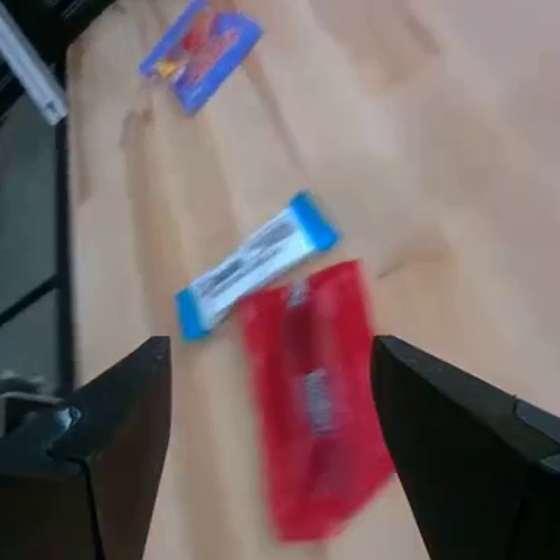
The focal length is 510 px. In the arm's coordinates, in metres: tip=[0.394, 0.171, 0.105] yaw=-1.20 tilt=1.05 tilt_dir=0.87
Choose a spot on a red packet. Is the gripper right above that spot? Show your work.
Red packet: pixel (318, 395)
Going straight down, the gripper lands at: (454, 441)
Offset right in the picture ≈ -0.048 m
Offset up in the picture ≈ 0.023 m
Picture right, in the arm's axes = (cos(yaw), sin(yaw)) = (cos(-1.20), sin(-1.20)) = (0.362, -0.932)
Picture up, in the arm's axes = (-sin(yaw), cos(yaw)) = (0.932, 0.362)
Move = offset right × picture right + offset up × picture up = -0.048 × (0.362, -0.932) + 0.023 × (0.932, 0.362) = (0.004, 0.053) m
Goal = tip + move = (0.394, 0.171) + (0.004, 0.053) = (0.398, 0.224) m
Length of the move = √(0.004² + 0.053²) = 0.053 m
Lined up (within 0.02 m)? 0.053 ≥ 0.02, so no
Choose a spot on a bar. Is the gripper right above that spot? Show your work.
Bar: pixel (255, 266)
Going straight down, the gripper lands at: (454, 441)
Offset right in the picture ≈ -0.073 m
Offset up in the picture ≈ 0.089 m
Picture right, in the arm's axes = (cos(yaw), sin(yaw)) = (cos(-1.20), sin(-1.20)) = (0.362, -0.932)
Picture up, in the arm's axes = (-sin(yaw), cos(yaw)) = (0.932, 0.362)
Move = offset right × picture right + offset up × picture up = -0.073 × (0.362, -0.932) + 0.089 × (0.932, 0.362) = (0.057, 0.100) m
Goal = tip + move = (0.394, 0.171) + (0.057, 0.100) = (0.451, 0.271) m
Length of the move = √(0.057² + 0.100²) = 0.115 m
Lined up (within 0.02 m)? 0.115 ≥ 0.02, so no
